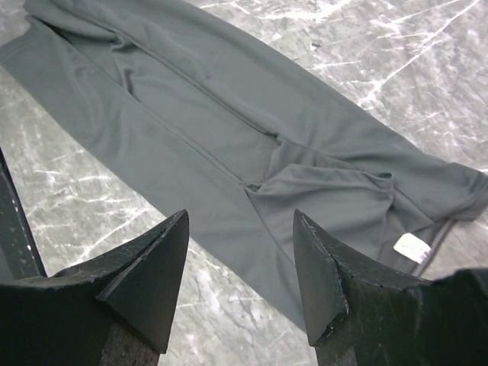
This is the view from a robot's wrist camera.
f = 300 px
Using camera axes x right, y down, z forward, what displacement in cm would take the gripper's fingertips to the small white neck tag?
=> (17.3, 5.0, 16.5)
